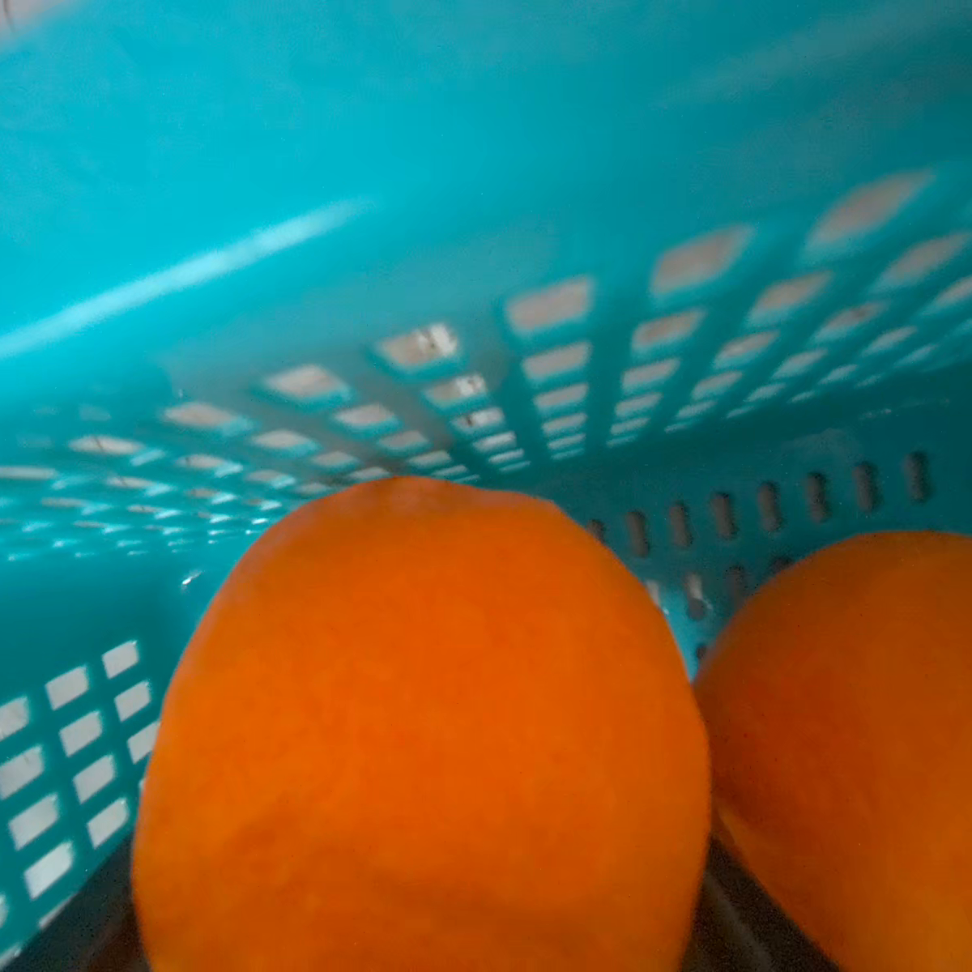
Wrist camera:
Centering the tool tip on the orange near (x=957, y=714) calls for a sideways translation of 7.2 centimetres to the right.
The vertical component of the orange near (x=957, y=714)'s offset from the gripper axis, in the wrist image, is 2.9 centimetres up.
